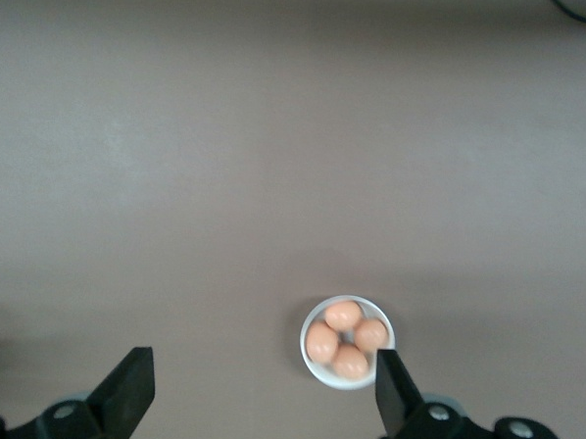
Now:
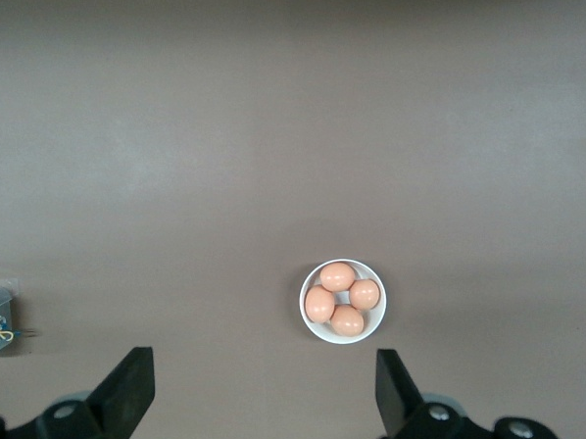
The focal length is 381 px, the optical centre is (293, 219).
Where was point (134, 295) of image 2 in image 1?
[116, 317]
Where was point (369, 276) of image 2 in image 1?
[377, 316]
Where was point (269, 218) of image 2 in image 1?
[274, 244]
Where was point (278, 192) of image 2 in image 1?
[286, 217]
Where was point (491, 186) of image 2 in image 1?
[508, 229]
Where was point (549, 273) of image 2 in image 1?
[558, 324]
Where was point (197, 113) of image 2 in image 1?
[204, 123]
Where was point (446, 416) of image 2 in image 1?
on the gripper
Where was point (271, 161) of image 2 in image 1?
[281, 183]
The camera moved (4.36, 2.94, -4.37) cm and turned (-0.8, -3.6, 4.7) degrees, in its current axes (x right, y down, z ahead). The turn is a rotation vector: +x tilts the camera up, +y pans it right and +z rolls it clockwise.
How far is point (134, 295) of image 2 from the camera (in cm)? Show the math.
Match in image 1: (116, 317)
Lens distortion: small
Corrected for the turn = (116, 317) rotated by (0.8, 3.6, -4.7) degrees = (153, 322)
Shift in y = 322 - 295 = 27 px
Pixels from centre = 322 - 219 = 103 px
Depth = (focal length · move down - pixels from centre · move ahead) / shift = (381 · 2.94 - 103 · (-4.37)) / 27 = (1120.14 - (-450.11)) / 27 = 1570.25 / 27 = 58.2 cm
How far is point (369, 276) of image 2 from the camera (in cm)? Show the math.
Match in image 1: (377, 316)
Lens distortion: small
Corrected for the turn = (377, 316) rotated by (0.8, 3.6, -4.7) degrees = (410, 304)
Shift in x = 410 - 369 = 41 px
Pixels from centre = 410 - 293 = 117 px
Depth = (focal length · move right - pixels from centre · move ahead) / shift = (381 · 4.36 - 117 · (-4.37)) / 41 = (1661.16 - (-511.29)) / 41 = 2172.45 / 41 = 53.0 cm
